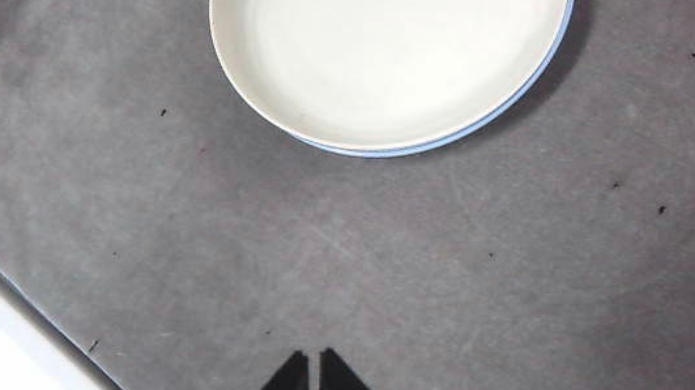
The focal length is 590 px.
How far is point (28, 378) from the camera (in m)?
0.373
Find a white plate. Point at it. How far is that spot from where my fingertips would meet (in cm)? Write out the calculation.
Where the fingertips would meet: at (315, 370), depth ≈ 12.3 cm
White plate: at (376, 35), depth ≈ 35.9 cm
Forward = object depth − fingertip depth = 35.9 − 12.3 = 23.6 cm
Right of the fingertips ≈ 3.9 cm
Down from the fingertips ≈ -14.7 cm
Total distance = √(forward² + right² + down²) = √(23.6² + 3.9² + (-14.7)²) = 28.1 cm
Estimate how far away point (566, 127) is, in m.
0.321
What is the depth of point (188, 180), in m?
0.379
